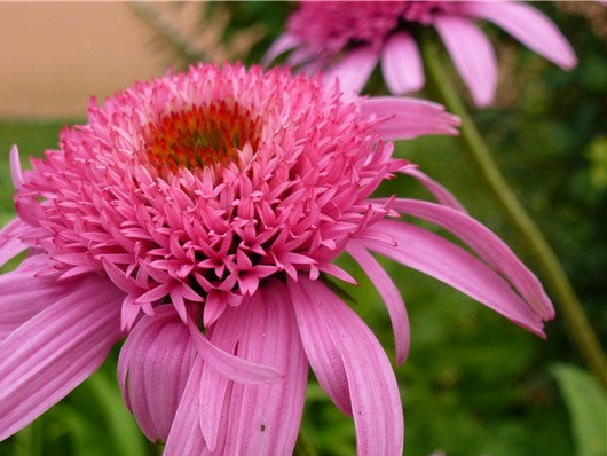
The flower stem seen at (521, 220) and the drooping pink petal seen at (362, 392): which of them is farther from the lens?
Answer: The flower stem.
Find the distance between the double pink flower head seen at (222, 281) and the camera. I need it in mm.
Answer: Approximately 162mm.
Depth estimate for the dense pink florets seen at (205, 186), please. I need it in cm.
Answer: Approximately 16.4cm.
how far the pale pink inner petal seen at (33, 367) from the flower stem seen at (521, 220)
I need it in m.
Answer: Approximately 0.130m.
